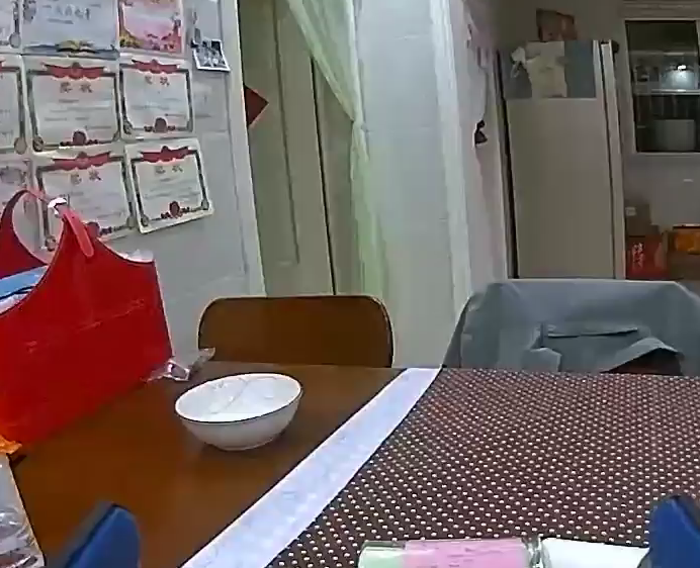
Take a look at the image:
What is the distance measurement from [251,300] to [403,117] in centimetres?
147.4

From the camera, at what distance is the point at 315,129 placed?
2.550 meters

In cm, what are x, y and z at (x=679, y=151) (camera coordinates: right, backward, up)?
(257.5, -434.6, 109.6)

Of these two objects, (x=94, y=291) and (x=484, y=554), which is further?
(x=94, y=291)

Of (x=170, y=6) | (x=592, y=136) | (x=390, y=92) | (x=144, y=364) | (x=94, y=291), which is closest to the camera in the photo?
(x=94, y=291)

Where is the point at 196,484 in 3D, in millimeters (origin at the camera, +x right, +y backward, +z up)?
(-181, -680, -230)

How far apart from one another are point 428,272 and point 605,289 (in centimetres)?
152.3

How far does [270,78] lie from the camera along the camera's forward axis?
2510 millimetres

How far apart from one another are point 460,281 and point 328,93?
96.5 centimetres

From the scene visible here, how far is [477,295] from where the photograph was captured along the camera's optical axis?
1.189m

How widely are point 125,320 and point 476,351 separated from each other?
0.649 meters

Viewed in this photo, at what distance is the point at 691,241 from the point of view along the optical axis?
4.216 metres

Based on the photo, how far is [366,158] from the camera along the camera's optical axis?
2525 millimetres

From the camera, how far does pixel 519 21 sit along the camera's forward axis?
416.0 cm

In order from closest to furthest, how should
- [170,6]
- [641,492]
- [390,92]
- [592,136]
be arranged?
1. [641,492]
2. [170,6]
3. [390,92]
4. [592,136]

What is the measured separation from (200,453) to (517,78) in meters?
3.540

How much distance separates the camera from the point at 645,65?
170.32 inches

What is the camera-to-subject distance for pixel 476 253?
9.041 ft

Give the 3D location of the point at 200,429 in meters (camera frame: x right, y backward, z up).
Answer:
(-0.188, -0.744, -0.178)

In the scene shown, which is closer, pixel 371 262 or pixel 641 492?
pixel 641 492

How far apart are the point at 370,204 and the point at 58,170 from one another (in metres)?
1.551

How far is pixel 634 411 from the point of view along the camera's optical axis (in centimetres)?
72.9

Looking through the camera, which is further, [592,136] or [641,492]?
[592,136]
